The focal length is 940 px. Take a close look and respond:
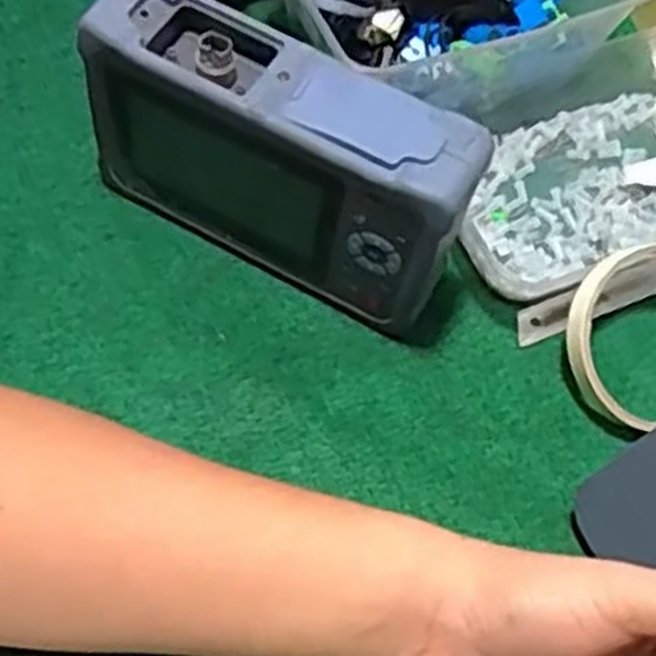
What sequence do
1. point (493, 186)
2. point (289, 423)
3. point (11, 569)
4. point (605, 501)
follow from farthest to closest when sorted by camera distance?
1. point (493, 186)
2. point (289, 423)
3. point (605, 501)
4. point (11, 569)

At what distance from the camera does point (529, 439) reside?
0.43 meters

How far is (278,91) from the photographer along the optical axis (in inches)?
14.68

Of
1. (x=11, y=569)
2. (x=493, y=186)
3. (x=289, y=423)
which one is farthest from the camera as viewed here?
(x=493, y=186)

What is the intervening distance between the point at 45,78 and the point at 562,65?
27.2 centimetres

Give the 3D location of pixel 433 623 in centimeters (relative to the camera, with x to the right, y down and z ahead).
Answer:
(3.7, 10.4, 32.8)

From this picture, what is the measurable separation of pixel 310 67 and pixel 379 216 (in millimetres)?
66

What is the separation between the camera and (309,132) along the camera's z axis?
366 millimetres

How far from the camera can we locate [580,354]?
16.94 inches

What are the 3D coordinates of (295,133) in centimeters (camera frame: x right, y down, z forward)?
(-1.3, -7.5, 36.7)

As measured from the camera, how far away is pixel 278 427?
1.359 feet

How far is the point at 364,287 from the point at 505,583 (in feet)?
0.51

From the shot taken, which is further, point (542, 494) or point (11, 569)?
point (542, 494)

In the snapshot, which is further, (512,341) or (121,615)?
(512,341)

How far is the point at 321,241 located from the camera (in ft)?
1.37

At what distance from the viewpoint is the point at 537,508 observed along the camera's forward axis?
412 mm

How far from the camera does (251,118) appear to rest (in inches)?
14.59

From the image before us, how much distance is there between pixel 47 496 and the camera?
0.32 metres

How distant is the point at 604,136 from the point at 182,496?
0.31m

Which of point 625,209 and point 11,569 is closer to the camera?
point 11,569

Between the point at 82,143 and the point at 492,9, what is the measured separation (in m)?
0.23

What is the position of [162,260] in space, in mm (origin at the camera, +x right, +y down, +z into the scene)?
(-79, -32, 448)

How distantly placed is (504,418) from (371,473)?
6.9 cm
